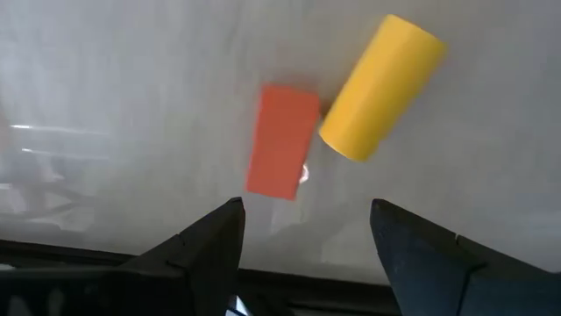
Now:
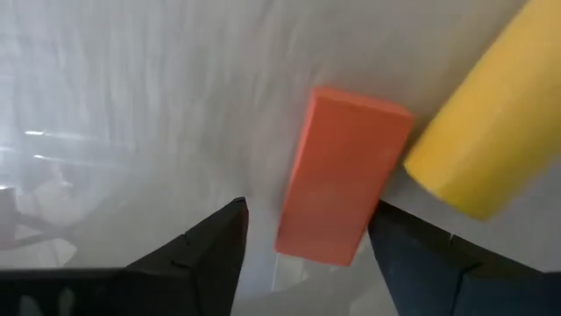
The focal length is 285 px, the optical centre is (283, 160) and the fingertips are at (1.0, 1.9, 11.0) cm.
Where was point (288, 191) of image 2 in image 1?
[251, 155]
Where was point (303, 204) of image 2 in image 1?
[261, 160]
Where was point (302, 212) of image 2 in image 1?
[261, 167]
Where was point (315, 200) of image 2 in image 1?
[268, 158]
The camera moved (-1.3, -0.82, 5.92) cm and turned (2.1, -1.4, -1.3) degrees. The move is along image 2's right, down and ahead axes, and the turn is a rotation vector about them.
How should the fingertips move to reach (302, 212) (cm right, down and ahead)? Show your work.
In image 1: (261, 167)
Lens distortion: small
Without the rotation = (261, 167) rotated by (-2.1, 1.4, 1.3) degrees = (268, 177)
Disparity in y = 177 - 212 = -35 px
Pixels from centre = 177 - 160 = 17 px
Depth = (focal length * move down - pixels from centre * move ahead) / disparity = (285 * (-0.82) - 17 * 5.92) / (-35) = (-233.7 - 100.64) / (-35) = -334.34 / (-35) = 9.6 cm
Right of the camera = (x - centre x) * depth / focal length = (302 - 283) * 9.6 / 285 = 0.6 cm
Down from the camera = (y - centre y) * depth / focal length = (212 - 160) * 9.6 / 285 = 1.8 cm
Offset = (right, down, depth) - fingertips = (0.6, 1.8, 9.6) - (1.0, 1.9, 11.0) = (-0.4, -0.1, -1.4) cm
If I closed now, would that point be between the fingertips? yes
